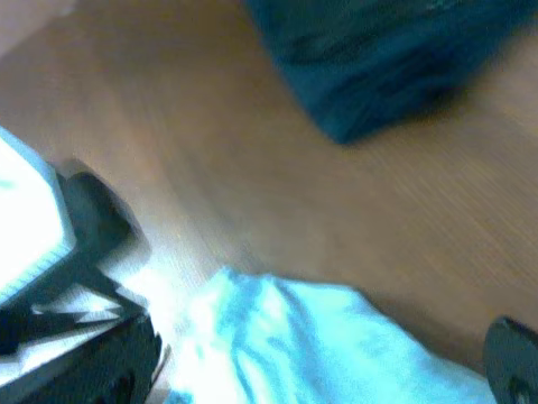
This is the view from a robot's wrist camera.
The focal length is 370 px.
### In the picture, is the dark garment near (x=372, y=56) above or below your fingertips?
The dark garment near (x=372, y=56) appears above the fingertips in the picture.

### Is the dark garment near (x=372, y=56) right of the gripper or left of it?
I'd say right.

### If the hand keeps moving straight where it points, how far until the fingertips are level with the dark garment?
264mm forward.

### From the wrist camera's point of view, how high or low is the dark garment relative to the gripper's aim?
The dark garment is 54mm up.

